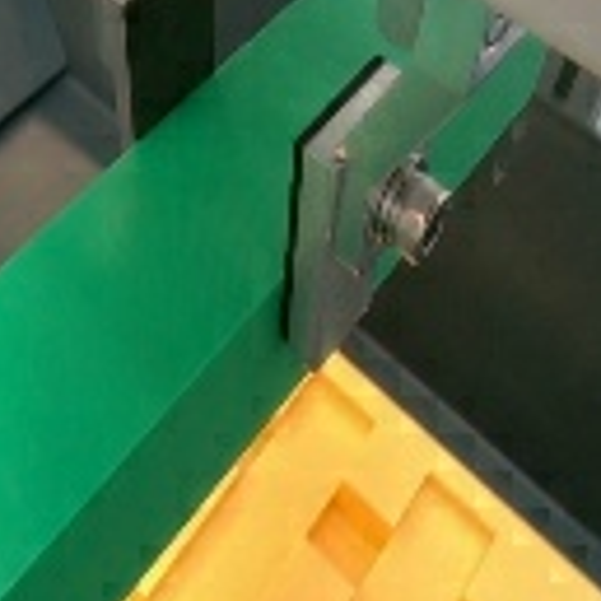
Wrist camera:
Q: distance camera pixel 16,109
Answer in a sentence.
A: Along the camera's viewing axis, pixel 16,109 is 0.542 metres out.
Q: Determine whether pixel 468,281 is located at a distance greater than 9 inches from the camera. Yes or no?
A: Yes
